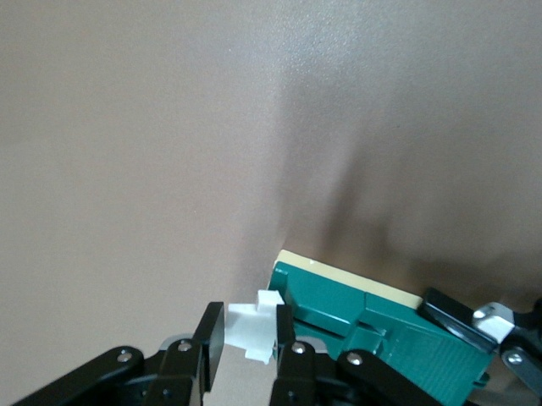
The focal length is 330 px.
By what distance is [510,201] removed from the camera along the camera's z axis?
6.49 inches

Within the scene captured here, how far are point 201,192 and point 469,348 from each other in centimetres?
16.9

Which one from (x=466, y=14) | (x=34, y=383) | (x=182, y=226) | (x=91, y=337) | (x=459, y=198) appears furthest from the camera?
(x=34, y=383)

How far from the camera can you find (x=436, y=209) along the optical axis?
0.17m

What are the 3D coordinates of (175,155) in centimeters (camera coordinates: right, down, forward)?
(-6.0, -3.0, 20.3)

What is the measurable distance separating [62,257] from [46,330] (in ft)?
0.26

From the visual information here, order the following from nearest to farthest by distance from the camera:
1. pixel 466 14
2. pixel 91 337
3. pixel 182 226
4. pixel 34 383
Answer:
1. pixel 466 14
2. pixel 182 226
3. pixel 91 337
4. pixel 34 383

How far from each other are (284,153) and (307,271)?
0.226ft

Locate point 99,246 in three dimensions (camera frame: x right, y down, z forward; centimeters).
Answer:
(-12.7, 3.1, 23.8)

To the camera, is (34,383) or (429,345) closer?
(429,345)

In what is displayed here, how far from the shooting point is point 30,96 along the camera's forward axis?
0.707 ft

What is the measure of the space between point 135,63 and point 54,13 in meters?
0.06

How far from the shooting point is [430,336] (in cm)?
16.5

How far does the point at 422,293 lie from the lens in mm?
190

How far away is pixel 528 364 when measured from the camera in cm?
14.9

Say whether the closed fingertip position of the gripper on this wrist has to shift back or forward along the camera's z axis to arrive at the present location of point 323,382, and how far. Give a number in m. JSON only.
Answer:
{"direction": "back", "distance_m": 0.058}

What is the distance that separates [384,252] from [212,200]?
108mm

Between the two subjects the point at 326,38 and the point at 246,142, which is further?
the point at 246,142

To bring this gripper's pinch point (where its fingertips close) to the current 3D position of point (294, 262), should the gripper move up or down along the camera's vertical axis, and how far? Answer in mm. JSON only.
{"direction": "up", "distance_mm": 25}

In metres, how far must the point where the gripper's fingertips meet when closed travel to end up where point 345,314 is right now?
0.05

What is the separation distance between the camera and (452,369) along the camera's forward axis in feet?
0.55

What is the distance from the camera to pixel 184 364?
109 millimetres

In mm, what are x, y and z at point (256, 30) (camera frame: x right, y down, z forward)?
(-9, -91, 171)

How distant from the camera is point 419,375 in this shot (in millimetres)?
172

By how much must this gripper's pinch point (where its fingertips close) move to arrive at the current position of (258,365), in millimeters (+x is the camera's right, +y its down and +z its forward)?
(0, 57, 71)

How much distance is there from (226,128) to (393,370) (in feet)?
0.48

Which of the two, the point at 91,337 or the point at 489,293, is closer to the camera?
the point at 489,293
